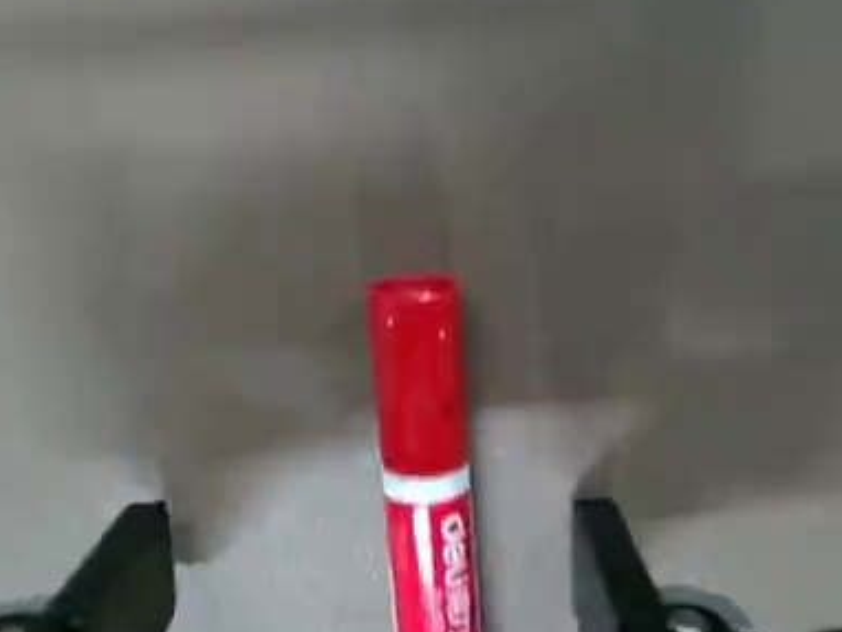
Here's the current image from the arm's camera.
The whiteboard marker at pixel x=415, y=346: nearer than 6cm to the end effector's fingertips? Reply YES or NO. YES
